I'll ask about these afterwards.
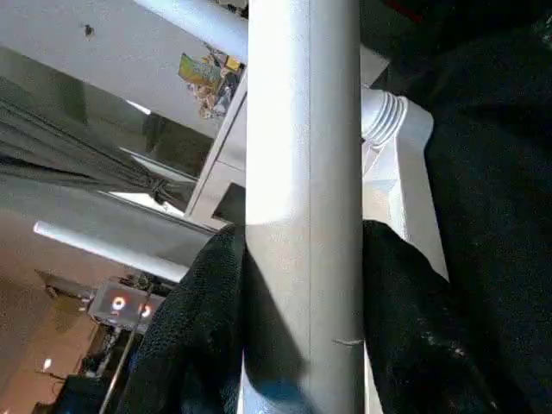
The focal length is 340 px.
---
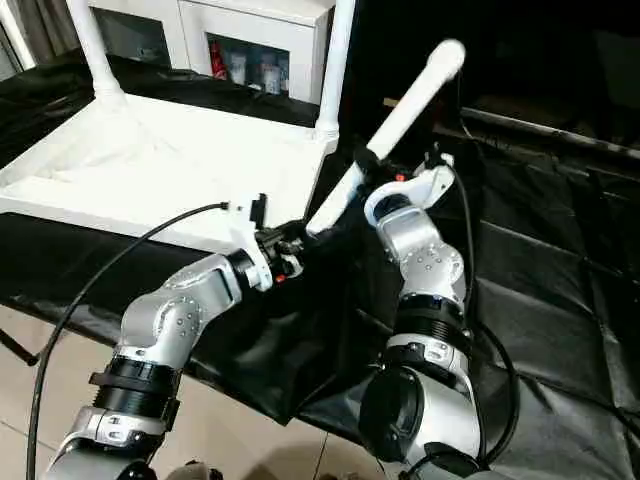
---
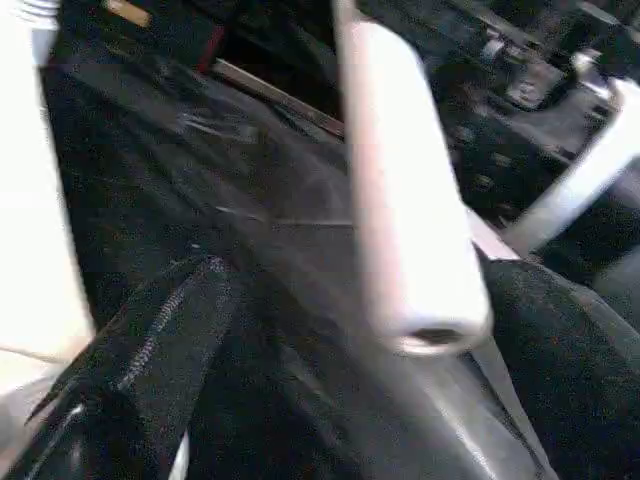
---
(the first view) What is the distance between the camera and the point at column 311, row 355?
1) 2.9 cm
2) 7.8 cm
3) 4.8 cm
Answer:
2)
